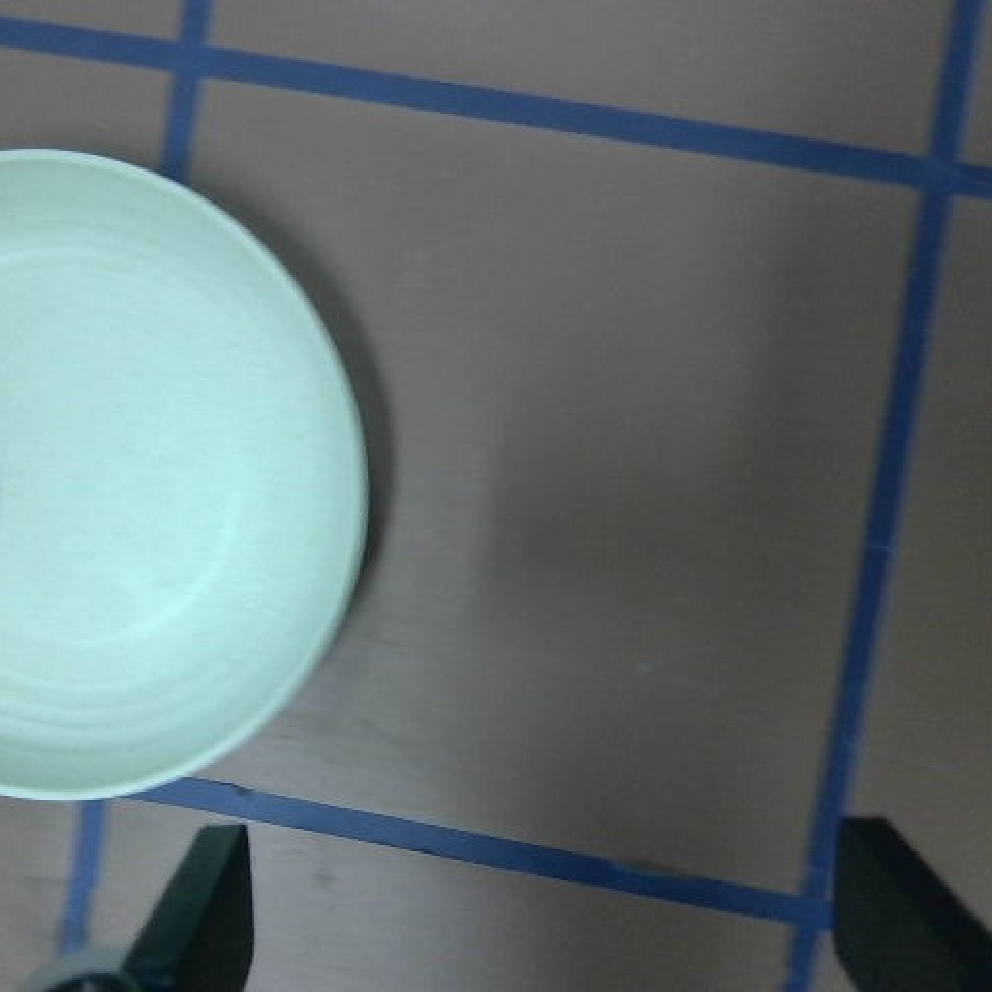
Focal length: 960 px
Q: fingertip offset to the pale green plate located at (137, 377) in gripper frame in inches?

4.7 inches left, 3.2 inches up, 6.3 inches forward.

